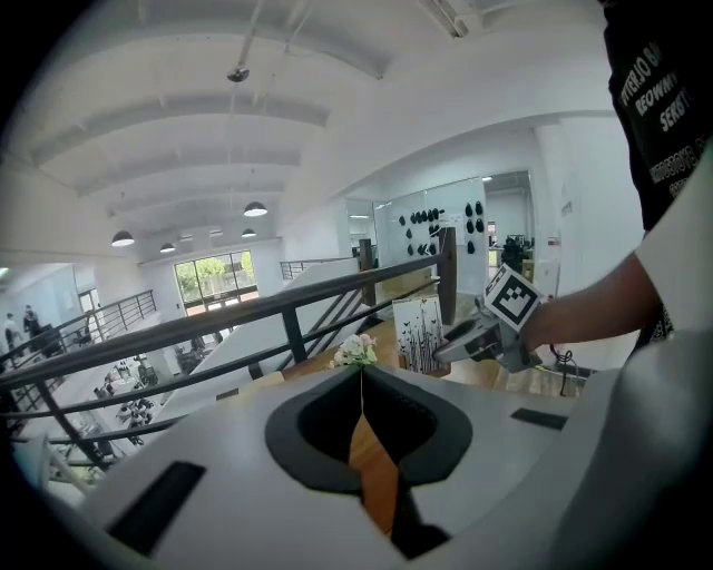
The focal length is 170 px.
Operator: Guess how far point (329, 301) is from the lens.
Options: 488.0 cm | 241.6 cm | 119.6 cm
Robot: 241.6 cm
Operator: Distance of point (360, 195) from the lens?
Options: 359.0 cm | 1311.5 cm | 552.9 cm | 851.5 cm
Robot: 359.0 cm
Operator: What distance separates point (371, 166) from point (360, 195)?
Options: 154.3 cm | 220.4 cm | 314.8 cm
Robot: 154.3 cm
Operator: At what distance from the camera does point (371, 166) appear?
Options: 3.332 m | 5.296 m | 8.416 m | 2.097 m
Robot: 2.097 m
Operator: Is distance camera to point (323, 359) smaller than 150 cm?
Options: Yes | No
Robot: Yes
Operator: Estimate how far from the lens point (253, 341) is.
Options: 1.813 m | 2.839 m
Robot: 1.813 m
